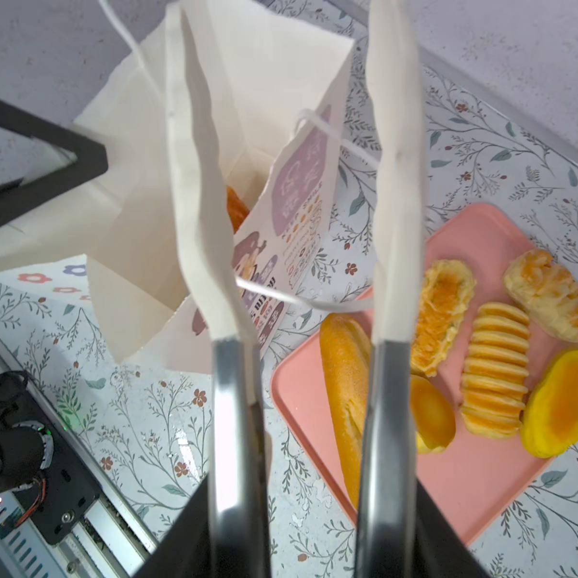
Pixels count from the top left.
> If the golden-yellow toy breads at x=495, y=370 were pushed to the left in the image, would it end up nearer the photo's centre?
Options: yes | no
yes
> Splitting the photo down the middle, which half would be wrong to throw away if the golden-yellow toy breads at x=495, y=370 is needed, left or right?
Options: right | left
right
